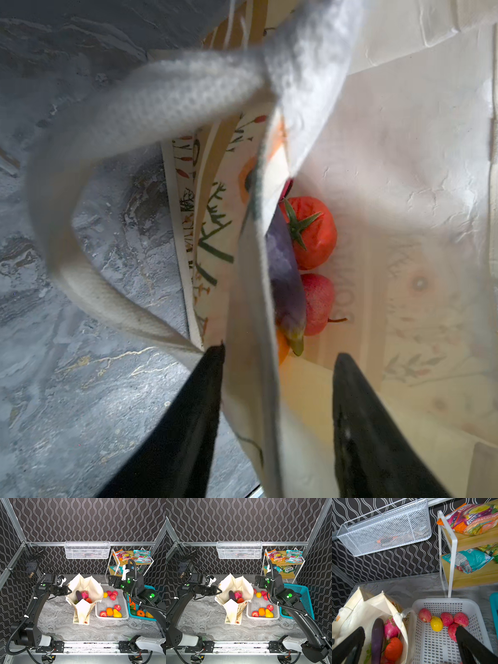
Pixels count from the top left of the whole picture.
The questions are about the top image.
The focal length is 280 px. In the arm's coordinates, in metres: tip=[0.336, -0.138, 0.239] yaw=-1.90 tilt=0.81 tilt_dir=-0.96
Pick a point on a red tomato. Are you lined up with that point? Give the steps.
Red tomato: at (311, 233)
Spot straight below the gripper: (163, 320)
Offset right in the picture ≈ 0.116 m
Offset up in the picture ≈ 0.082 m
Picture right, in the arm's axes = (cos(yaw), sin(yaw)) = (cos(-1.90), sin(-1.90)) = (-0.323, -0.946)
Picture up, in the arm's axes = (-sin(yaw), cos(yaw)) = (0.946, -0.323)
Move = offset right · picture right + offset up · picture up = 0.116 · (-0.323, -0.946) + 0.082 · (0.946, -0.323) = (0.040, -0.136) m
New position = tip + move = (0.336, -0.138) + (0.040, -0.136) = (0.376, -0.274) m
Length of the move = √(0.040² + (-0.136)²) = 0.142 m
Lined up (within 0.02 m)? 0.142 ≥ 0.02, so no
